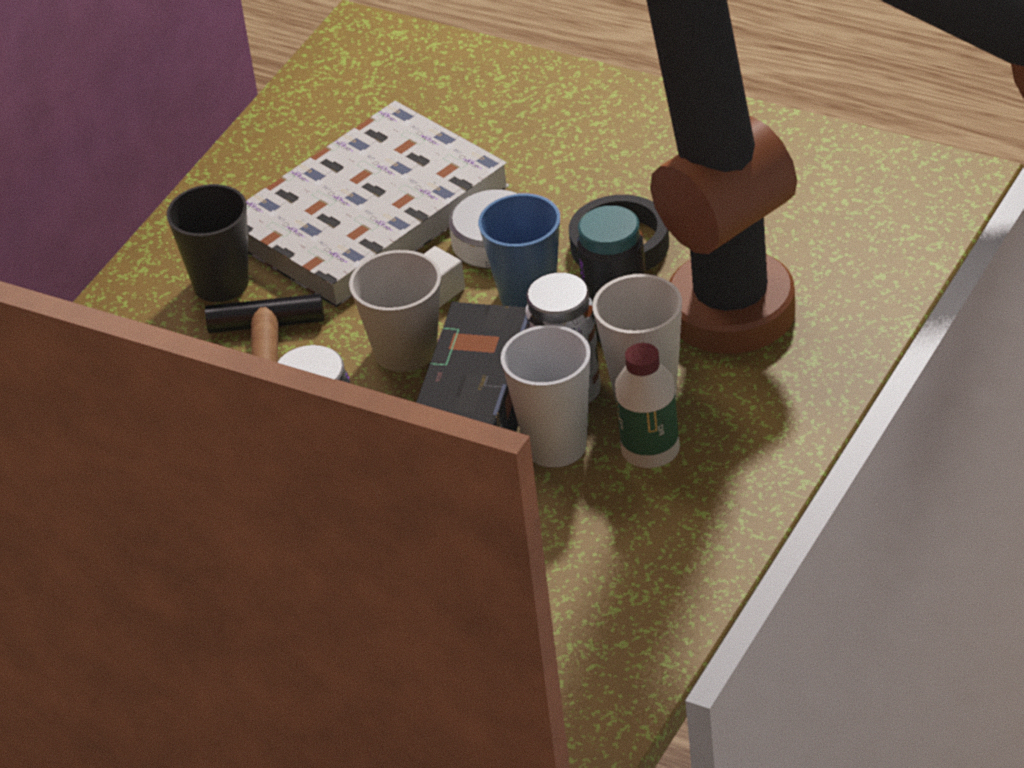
Quick one: depth of the book at <366, 199>? Tell me briefly.
I'd say 3.39 meters.
If I'm looking through this camera, how far away is the point at <525, 285>? Tell me briefly.
3.26 meters, roughly.
the point at <341, 543> or the bottle at <646, 408> nearer to camera
Tell me briefly.
The point at <341, 543> is nearer the lens.
depth from camera for the point at <633, 495>
Tell me briefly.
Its depth is about 3.09 meters.
Guess how far the point at <392, 249> is from the lens. Tell me briefly.
3.34 meters or so.
What is the depth value of the point at <621, 283>? Tell me briefly.
It's roughly 3.14 meters from the lens.
How far does the cup at <639, 320> lie from the point of view of this shot? Tell me briefly.
3.16 meters or so.
